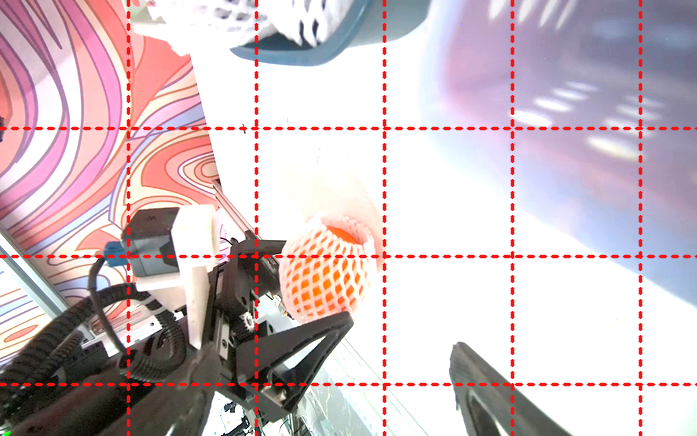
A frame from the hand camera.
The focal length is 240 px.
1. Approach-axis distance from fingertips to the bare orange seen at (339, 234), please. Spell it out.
One hundred sixteen millimetres
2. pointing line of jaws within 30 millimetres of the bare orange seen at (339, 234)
Yes
